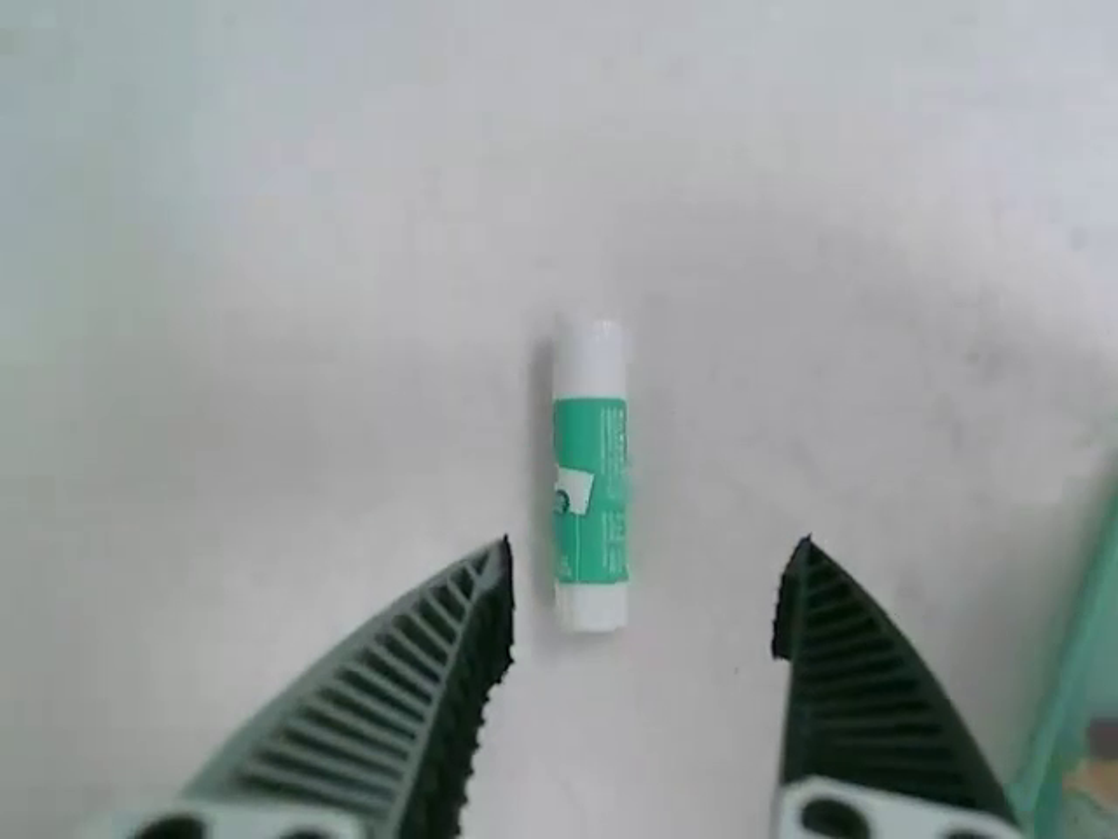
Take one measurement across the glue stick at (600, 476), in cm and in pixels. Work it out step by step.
Physical size ~ 1.9 cm
Opposite edges: (555, 476), (625, 476)
Size in pixels = 625 - 555 = 70 px
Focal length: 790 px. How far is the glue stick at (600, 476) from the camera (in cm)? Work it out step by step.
Distance = focal length * physical size / size in pixels = 790 * 1.9 / 70 = 21.4 cm
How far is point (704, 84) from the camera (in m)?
0.23
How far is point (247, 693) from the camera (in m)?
0.24
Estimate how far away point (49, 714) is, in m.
0.24
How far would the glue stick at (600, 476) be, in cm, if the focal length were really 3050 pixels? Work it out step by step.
Distance = focal length * physical size / size in pixels = 3050 * 1.9 / 70 = 82.8 cm
